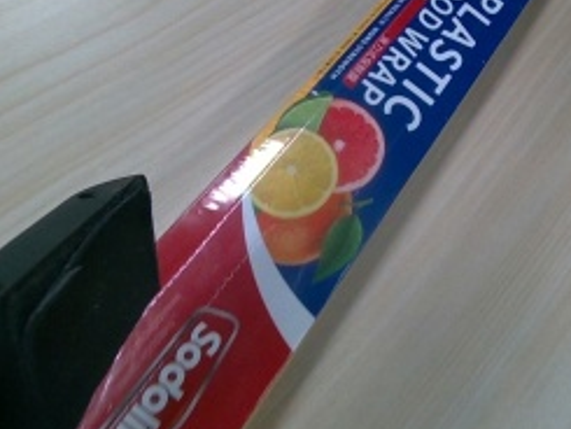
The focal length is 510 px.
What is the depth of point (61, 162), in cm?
20.2
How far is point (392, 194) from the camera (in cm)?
16.8
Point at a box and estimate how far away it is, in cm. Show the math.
Position in the image: (360, 150)
Opposite edges: (269, 126), (389, 206)
Span in pixels = √((389 − 269)² + (206 − 126)²) = 144 px
Physical span ≈ 4.8 cm
Distance = focal length × physical span ÷ span in pixels = 510 × 4.8 ÷ 144 = 17.0 cm
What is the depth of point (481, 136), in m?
0.247
